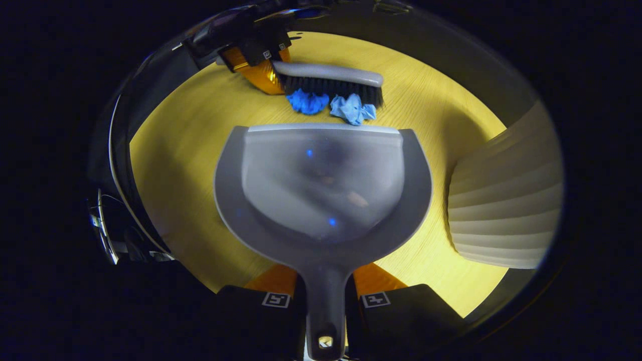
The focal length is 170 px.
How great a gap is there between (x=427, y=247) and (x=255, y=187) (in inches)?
8.74

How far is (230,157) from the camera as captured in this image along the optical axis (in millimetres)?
150

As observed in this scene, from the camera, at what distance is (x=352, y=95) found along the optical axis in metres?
0.155

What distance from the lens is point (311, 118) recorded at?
0.610 feet

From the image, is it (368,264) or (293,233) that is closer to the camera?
(368,264)

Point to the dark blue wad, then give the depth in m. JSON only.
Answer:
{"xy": [307, 102], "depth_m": 0.164}

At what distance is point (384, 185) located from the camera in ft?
0.531

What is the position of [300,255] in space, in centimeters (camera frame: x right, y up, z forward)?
(-1.8, -6.6, 11.9)

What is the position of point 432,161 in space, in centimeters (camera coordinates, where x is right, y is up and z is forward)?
(14.8, 3.5, 17.7)

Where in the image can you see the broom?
(328, 80)

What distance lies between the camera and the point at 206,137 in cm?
18.5

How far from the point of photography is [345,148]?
16.6 centimetres

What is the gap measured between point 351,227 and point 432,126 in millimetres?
210

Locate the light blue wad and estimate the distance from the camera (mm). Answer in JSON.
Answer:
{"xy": [352, 110], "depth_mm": 154}

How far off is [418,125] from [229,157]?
252 mm

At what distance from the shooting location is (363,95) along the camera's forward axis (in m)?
0.155

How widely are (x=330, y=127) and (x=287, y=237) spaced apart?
0.137 m

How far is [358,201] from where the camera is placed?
0.523ft

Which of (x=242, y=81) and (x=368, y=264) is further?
(x=242, y=81)

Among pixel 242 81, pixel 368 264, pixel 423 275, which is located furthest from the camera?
pixel 242 81

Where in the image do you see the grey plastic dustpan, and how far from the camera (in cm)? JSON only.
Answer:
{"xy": [321, 185], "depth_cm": 16.2}
